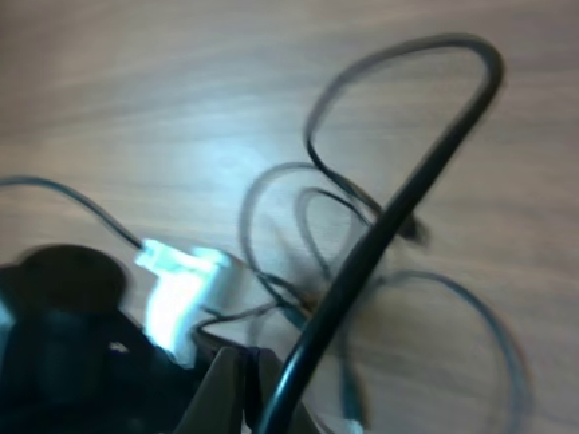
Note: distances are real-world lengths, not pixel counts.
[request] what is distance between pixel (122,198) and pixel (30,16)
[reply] ~14.9 in.
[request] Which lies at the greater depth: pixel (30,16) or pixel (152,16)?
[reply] Pixel (30,16).
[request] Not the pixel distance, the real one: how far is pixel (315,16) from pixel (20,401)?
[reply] ~15.0 in.
